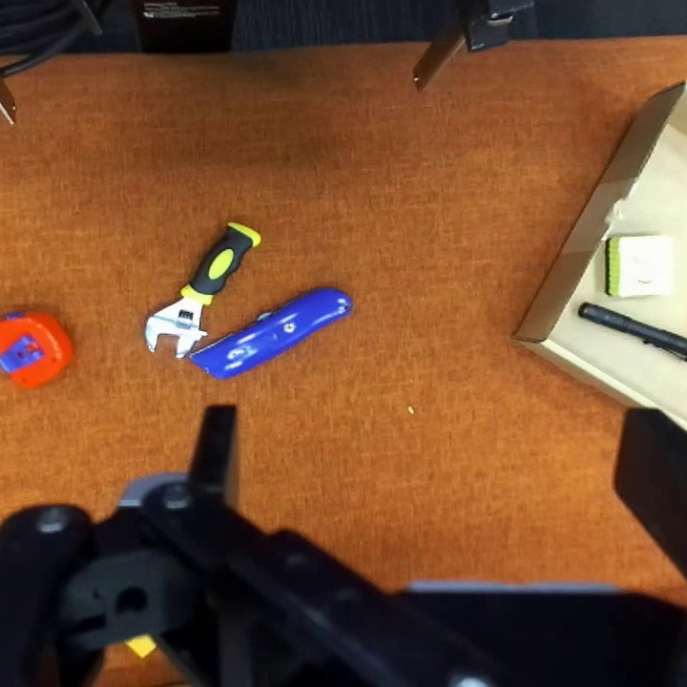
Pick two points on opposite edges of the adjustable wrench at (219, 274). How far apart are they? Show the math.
Real size ≈ 10.8 cm
Edges: (170, 334), (255, 232)
Size in pixels = √((255 - 170)² + (334 - 232)²) = 133 px
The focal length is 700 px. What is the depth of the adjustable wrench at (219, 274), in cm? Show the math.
Depth = focal length × real size / size in pixels = 700 × 10.8 / 133 = 56.8 cm
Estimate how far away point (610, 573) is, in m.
0.646
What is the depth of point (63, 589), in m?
0.097
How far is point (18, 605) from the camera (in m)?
0.089
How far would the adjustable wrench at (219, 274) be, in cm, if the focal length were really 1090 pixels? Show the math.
Depth = focal length × real size / size in pixels = 1090 × 10.8 / 133 = 88.5 cm
